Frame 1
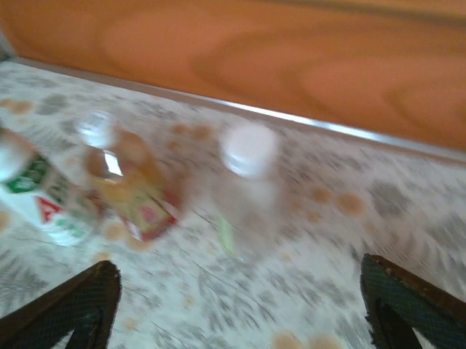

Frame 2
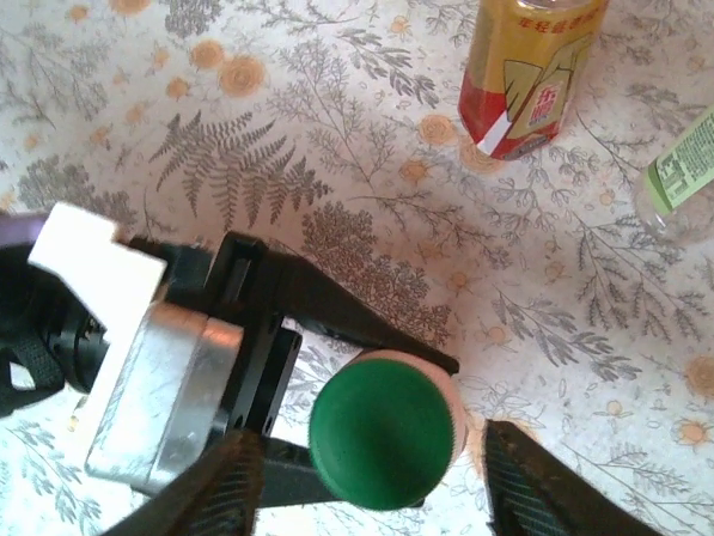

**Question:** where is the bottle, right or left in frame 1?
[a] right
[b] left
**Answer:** b

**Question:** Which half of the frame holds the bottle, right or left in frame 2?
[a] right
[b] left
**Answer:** a

